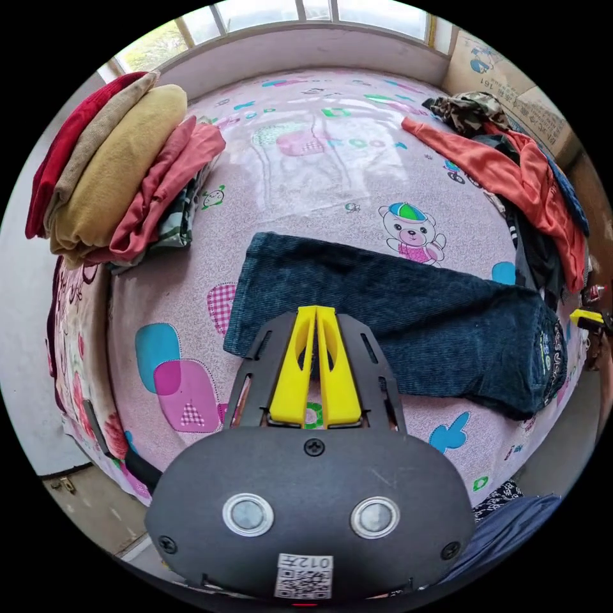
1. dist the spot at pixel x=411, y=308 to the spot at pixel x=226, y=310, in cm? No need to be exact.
The distance from the spot at pixel x=411, y=308 to the spot at pixel x=226, y=310 is 32cm.
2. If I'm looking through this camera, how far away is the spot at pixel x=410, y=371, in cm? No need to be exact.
In this image, the depth of the spot at pixel x=410, y=371 is roughly 23cm.
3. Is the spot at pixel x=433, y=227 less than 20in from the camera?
Yes
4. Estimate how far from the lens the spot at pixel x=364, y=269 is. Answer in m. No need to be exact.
The spot at pixel x=364, y=269 is at a depth of 0.28m.
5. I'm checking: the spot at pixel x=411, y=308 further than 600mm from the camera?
No
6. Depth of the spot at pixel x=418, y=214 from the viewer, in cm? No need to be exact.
The z-distance from the camera to the spot at pixel x=418, y=214 is 31cm.
